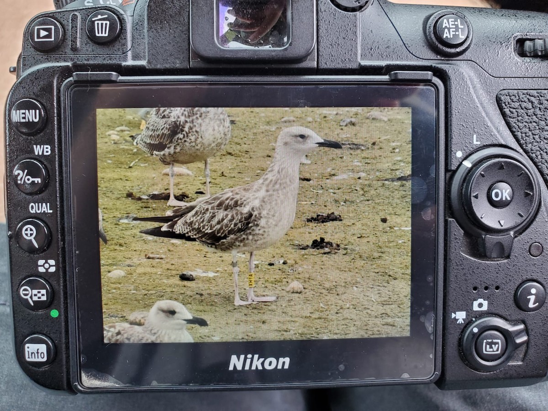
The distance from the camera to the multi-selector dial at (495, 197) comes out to 12.6 cm.
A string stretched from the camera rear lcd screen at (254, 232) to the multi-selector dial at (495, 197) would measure 5.0 cm.
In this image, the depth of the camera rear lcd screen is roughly 12.8 cm.
